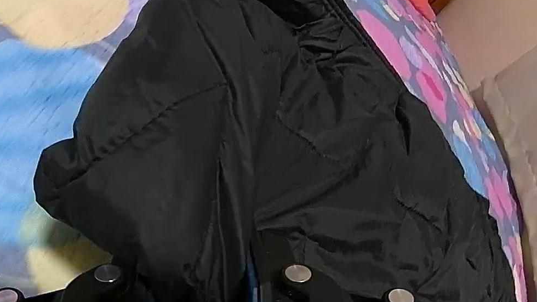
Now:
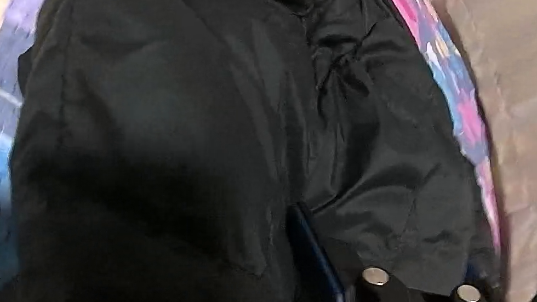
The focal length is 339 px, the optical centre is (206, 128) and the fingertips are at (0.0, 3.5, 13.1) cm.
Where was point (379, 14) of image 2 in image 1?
[355, 42]
